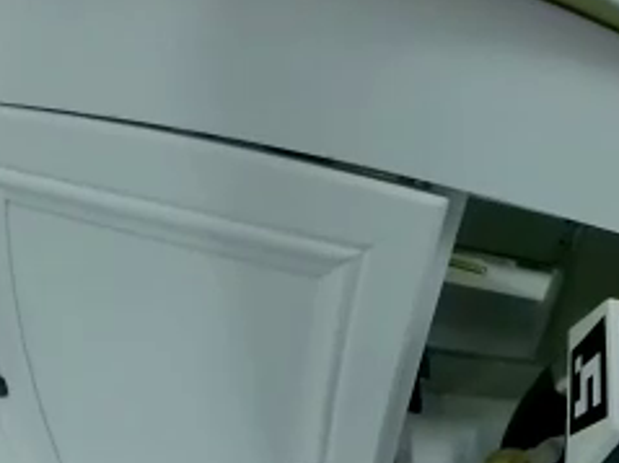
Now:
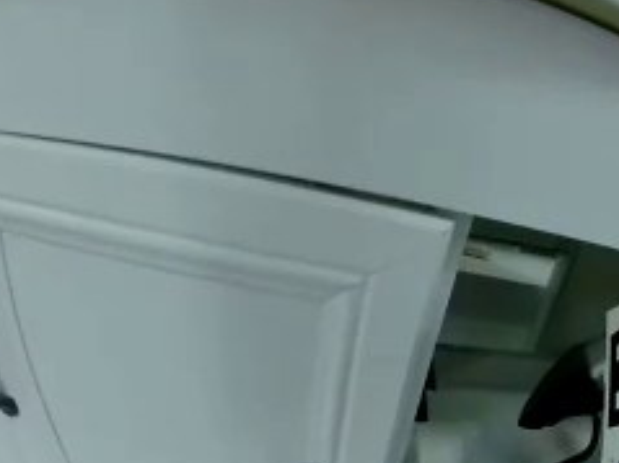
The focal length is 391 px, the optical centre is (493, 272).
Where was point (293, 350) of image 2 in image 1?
[288, 328]
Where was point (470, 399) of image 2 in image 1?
[469, 404]
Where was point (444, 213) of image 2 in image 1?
[439, 189]
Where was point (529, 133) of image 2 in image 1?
[522, 116]
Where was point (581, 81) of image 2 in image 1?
[571, 68]
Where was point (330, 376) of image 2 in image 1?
[323, 357]
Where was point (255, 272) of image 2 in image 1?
[254, 247]
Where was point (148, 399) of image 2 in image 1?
[142, 378]
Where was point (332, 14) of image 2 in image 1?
[339, 0]
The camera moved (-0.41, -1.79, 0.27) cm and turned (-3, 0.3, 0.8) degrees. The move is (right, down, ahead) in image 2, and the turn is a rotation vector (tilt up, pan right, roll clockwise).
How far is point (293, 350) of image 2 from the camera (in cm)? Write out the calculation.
In image 1: (288, 328)
Lens distortion: too large to triangulate
Depth by eye ≈ 17.2 cm
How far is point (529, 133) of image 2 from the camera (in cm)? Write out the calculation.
In image 1: (522, 116)
Lens distortion: too large to triangulate
Depth by eye ≈ 14.8 cm
